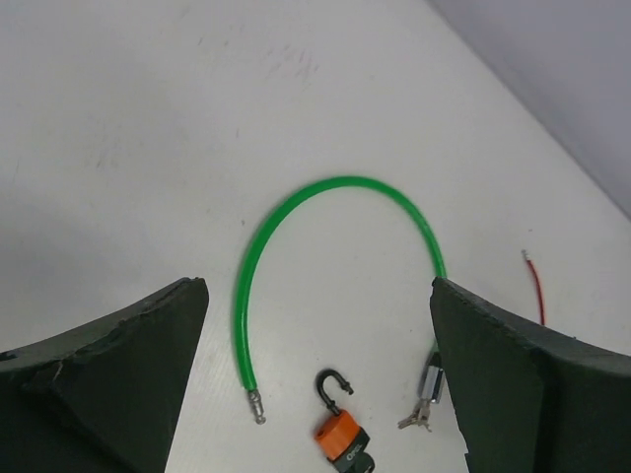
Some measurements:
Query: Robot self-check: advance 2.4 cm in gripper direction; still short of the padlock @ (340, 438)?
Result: no
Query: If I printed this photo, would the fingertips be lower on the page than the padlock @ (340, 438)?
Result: No.
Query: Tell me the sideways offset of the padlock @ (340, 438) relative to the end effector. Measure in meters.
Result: Close to 0.024 m right.
